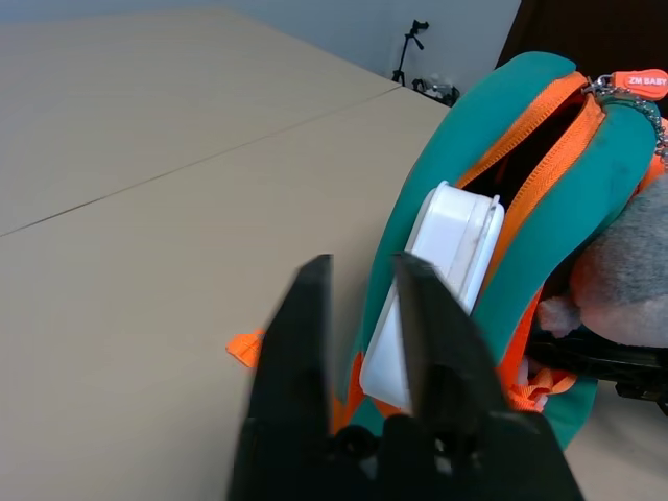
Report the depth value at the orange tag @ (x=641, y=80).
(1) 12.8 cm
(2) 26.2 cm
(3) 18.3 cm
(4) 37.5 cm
3

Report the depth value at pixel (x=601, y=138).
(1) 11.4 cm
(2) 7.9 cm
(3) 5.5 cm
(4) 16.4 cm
4

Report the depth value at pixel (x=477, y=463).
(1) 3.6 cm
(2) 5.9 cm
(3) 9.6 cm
2

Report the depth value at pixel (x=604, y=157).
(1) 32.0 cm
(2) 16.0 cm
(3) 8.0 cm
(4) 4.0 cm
2

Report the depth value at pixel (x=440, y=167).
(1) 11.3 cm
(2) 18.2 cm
2

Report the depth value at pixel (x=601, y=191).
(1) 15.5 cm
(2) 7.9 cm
1

